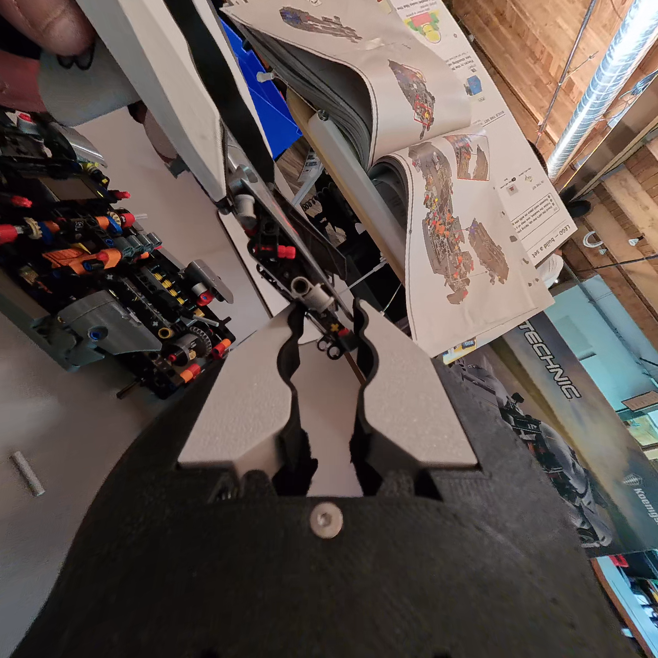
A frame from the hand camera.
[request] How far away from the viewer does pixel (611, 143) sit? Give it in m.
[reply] About 2.574 m.
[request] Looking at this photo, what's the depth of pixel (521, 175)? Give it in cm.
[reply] About 39.9 cm.
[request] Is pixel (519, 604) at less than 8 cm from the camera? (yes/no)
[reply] Yes.
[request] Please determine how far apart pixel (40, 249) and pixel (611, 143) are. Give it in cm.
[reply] About 406.5 cm.
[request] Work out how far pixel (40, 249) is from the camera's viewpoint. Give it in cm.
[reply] About 17.6 cm.
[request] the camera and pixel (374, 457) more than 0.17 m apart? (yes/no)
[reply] No.
